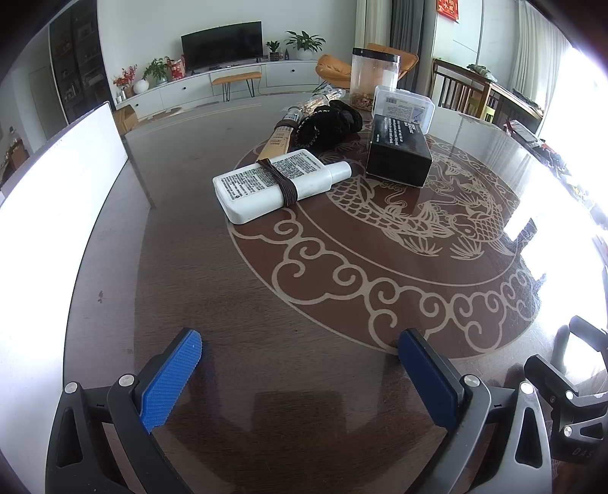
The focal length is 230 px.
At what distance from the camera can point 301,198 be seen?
6.67 inches

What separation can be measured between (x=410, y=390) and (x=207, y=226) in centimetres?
16.5

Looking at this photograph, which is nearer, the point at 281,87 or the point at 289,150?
the point at 289,150

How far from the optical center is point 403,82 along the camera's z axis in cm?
172.7

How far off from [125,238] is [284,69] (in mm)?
2691

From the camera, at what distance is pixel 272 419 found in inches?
3.50

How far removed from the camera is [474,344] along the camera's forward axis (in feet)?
0.343

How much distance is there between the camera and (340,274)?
13.5 centimetres

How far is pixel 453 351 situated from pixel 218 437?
0.131 m

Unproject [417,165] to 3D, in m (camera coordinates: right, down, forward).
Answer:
(0.102, -0.084, 0.169)

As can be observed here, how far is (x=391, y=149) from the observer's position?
0.167m

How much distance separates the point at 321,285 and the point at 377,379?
59mm

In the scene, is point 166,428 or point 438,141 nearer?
point 166,428

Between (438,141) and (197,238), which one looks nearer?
(197,238)

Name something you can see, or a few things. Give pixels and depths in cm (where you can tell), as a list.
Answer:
- tall clear jar (374,82)
- black box (397,150): 16.7 cm
- white bottle (274,184): 15.8 cm
- clear lidded box (405,108)
- round table (236,304): 12.4 cm
- white panel (57,198)

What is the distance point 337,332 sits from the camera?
0.375 ft

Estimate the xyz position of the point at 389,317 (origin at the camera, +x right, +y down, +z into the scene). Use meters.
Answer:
(0.050, 0.029, 0.118)

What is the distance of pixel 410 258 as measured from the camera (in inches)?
5.58
